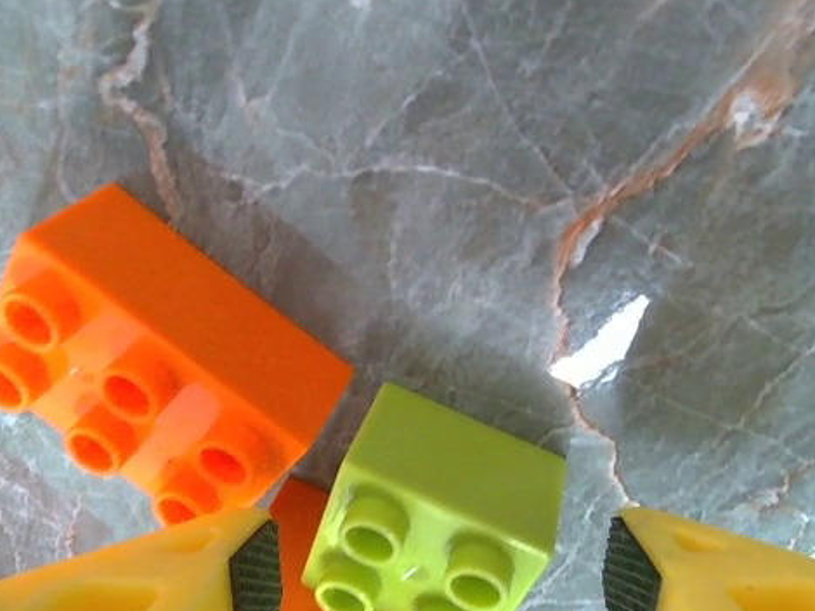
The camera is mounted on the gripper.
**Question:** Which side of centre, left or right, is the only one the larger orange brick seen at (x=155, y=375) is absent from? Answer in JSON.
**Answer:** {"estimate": "right"}

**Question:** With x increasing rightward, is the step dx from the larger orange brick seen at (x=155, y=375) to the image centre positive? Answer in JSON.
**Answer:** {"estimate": "yes"}

